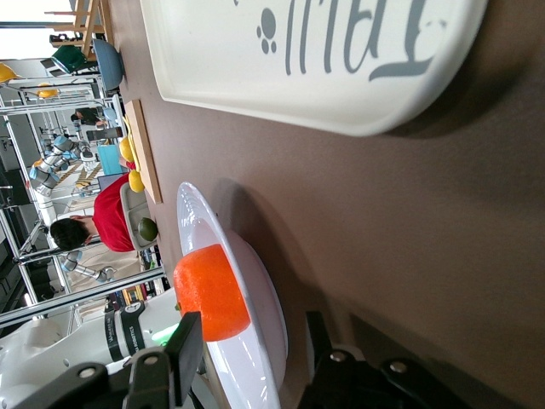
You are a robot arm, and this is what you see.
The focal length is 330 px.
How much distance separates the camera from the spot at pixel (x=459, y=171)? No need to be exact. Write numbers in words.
nine centimetres
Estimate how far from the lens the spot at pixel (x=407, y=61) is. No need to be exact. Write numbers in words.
nine centimetres
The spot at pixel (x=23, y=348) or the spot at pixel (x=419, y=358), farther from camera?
the spot at pixel (x=23, y=348)
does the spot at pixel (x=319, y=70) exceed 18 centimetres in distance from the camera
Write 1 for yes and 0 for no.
0
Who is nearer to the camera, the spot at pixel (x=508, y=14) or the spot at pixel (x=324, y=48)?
the spot at pixel (x=508, y=14)
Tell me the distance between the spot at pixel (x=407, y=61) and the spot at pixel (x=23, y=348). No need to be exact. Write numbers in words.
eighty-eight centimetres
